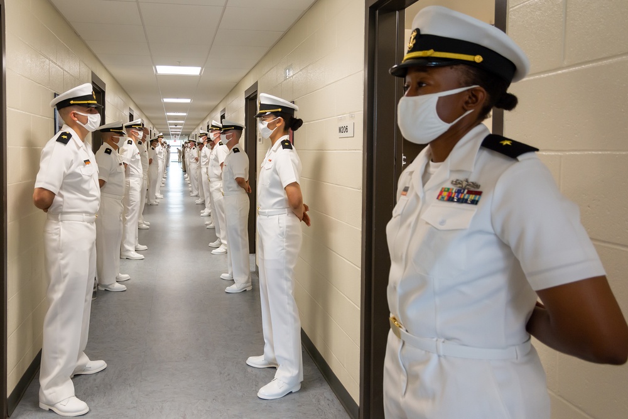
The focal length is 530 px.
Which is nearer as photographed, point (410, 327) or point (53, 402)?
point (410, 327)

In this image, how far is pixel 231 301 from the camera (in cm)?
542

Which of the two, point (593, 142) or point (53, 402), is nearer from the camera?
point (593, 142)

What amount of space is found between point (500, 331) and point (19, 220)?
9.88 ft

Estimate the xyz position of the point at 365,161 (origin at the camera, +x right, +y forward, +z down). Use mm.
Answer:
(277, 2852, -262)

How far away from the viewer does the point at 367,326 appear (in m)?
2.92

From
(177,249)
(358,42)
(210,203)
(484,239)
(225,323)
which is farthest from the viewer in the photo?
(210,203)

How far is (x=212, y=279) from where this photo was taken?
634 cm

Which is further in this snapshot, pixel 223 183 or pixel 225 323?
pixel 223 183

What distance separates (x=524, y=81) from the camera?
5.08ft

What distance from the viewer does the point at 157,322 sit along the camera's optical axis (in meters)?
4.71

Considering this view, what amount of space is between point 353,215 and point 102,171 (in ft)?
9.97

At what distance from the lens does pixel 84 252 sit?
309 cm

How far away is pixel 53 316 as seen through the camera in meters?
3.07

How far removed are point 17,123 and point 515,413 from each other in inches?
122

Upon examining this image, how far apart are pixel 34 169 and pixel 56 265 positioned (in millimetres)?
879

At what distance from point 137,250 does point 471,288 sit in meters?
7.35

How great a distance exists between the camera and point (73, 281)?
306cm

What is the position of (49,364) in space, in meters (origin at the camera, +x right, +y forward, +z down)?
(-1.54, 3.07, 0.90)

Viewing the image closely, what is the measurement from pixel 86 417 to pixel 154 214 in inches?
373

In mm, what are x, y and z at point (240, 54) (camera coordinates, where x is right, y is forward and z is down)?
(-858, 6121, -1803)

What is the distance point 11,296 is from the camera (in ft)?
10.0

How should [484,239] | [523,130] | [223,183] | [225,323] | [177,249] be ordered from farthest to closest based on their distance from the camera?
[177,249] > [223,183] > [225,323] > [523,130] > [484,239]
